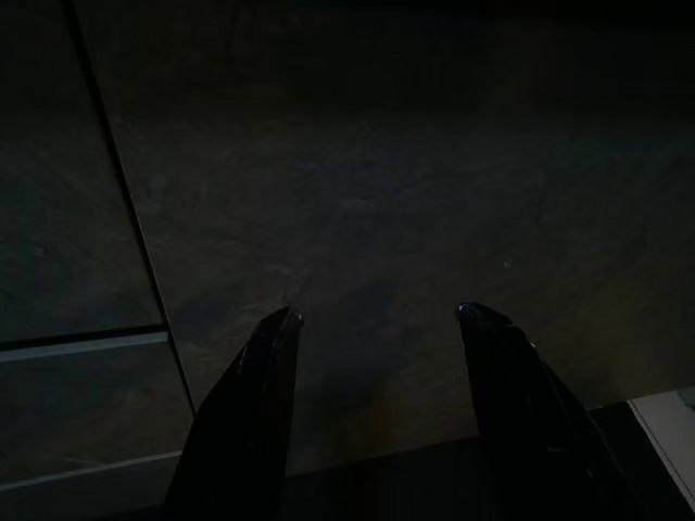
camera to the spot at pixel (651,217) distance pls
Roughly is fine. Tell me briefly. Answer: 23 centimeters, roughly.
Does the spot at pixel (346,136) sit beyond the 10 centimeters mark from the camera? Answer: yes
The spot at pixel (645,300) is how far from the camera? Roughly is fine. Answer in a sentence. Answer: Its depth is about 30 centimeters.
